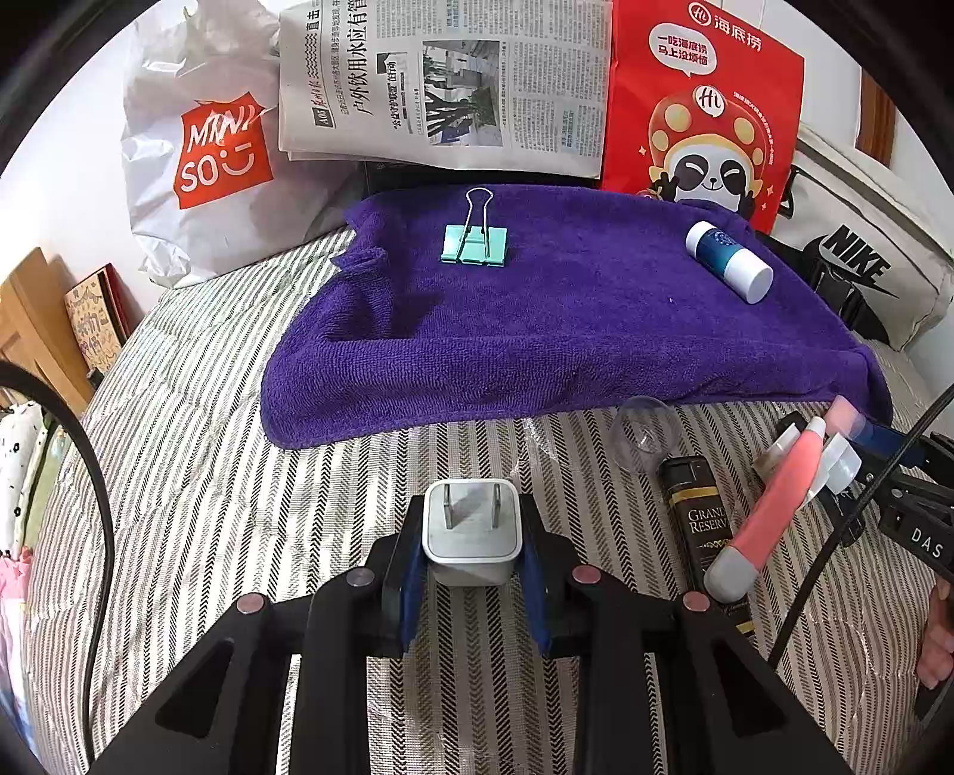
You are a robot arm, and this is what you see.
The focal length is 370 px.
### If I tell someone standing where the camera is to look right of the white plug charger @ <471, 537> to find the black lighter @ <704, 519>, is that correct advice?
Yes

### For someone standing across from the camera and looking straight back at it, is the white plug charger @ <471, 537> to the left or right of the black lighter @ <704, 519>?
Right

